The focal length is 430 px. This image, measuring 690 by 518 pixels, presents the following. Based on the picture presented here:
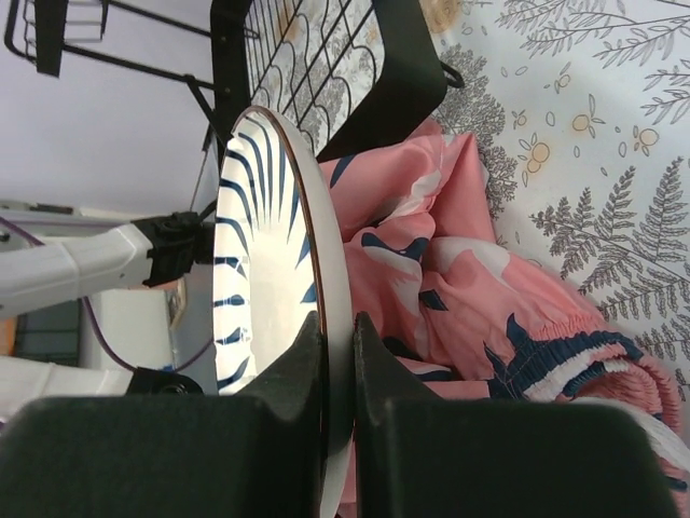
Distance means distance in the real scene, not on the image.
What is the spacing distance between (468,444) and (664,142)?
0.682 ft

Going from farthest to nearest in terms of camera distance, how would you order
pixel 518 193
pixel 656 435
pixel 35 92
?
pixel 35 92 > pixel 518 193 > pixel 656 435

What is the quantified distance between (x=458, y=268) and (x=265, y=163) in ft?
0.371

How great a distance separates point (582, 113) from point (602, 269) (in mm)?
79

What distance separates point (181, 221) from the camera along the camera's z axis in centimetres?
54.2

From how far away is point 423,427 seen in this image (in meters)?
0.033

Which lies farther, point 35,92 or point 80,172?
point 80,172

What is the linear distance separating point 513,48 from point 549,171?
0.082 meters

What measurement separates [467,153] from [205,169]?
0.702 m

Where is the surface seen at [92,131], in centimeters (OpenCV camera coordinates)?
(-44.6, -23.3, 73.8)

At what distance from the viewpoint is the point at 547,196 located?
0.226 metres

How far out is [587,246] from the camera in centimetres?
20.7

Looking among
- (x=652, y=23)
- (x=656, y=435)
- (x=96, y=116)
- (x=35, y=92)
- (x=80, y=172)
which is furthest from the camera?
(x=80, y=172)

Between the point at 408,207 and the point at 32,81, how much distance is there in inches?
28.02

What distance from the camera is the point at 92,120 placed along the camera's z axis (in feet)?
2.374

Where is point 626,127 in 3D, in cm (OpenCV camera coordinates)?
(13.1, -6.3, 19.4)

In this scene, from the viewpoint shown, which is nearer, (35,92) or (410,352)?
(410,352)

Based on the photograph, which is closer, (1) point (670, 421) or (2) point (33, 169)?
(1) point (670, 421)

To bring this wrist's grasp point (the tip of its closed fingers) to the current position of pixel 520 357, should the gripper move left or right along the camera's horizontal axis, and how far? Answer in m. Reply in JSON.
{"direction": "right", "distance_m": 0.082}

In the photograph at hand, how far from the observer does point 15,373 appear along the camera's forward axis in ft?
1.078

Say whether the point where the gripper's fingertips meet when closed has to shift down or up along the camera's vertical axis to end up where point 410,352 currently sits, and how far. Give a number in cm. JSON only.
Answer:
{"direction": "down", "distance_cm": 3.3}

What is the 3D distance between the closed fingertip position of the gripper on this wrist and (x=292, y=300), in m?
0.045

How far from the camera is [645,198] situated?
0.186 meters

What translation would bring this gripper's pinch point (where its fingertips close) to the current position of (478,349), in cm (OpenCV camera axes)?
(6.9, 2.4, 6.6)

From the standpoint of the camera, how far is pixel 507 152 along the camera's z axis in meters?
0.248

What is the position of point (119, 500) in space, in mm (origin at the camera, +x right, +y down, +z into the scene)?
(-16, 17, 29)

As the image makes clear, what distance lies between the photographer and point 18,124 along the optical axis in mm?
692
